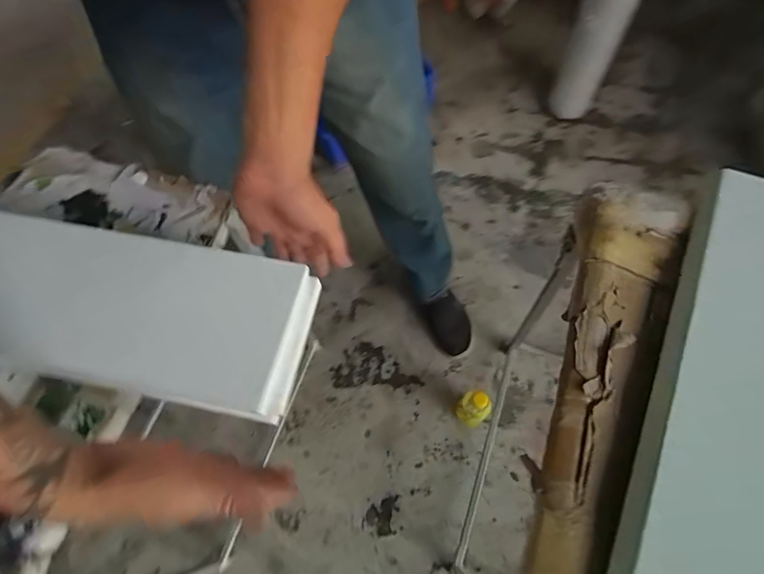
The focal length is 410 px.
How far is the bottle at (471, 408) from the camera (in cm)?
88.9
